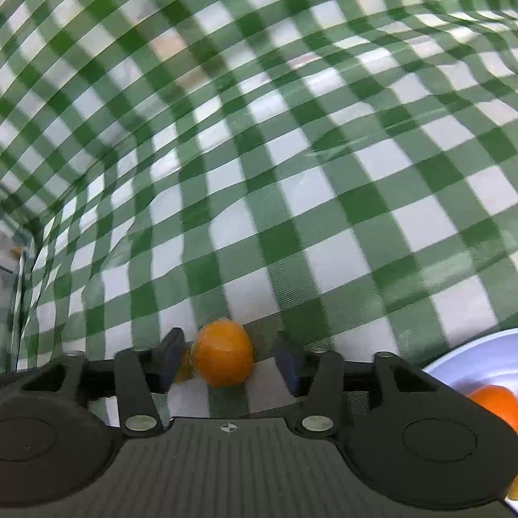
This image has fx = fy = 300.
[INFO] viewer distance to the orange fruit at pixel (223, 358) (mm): 159
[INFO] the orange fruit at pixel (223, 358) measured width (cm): 3.6
